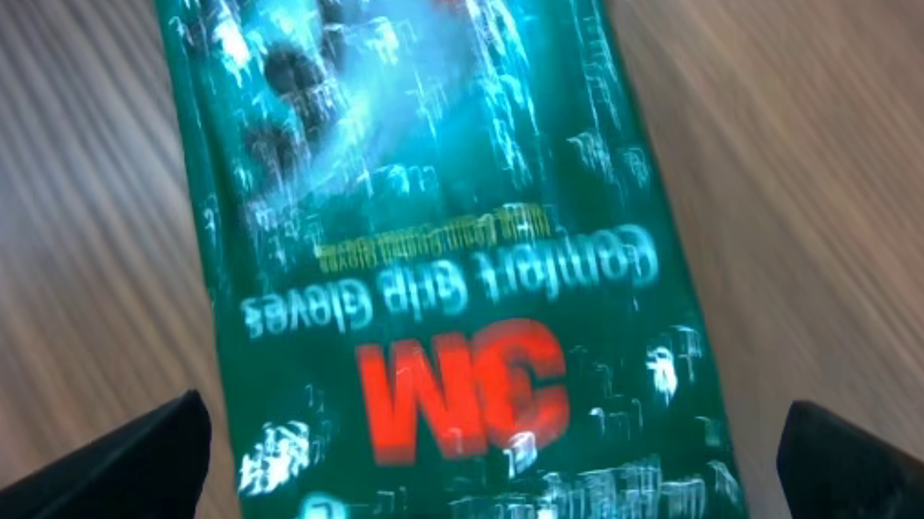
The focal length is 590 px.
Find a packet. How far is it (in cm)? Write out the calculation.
Pixel: (470, 366)
Opposite edges: (201, 254), (658, 175)
Apparent size = sqrt((658 - 201)^2 + (254 - 175)^2) = 464 px
Actual size: about 13.1 cm
Depth = focal length * actual size / apparent size = 590 * 13.1 / 464 = 16.7 cm
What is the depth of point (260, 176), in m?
0.165
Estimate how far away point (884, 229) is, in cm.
15.7
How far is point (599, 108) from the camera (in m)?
0.152
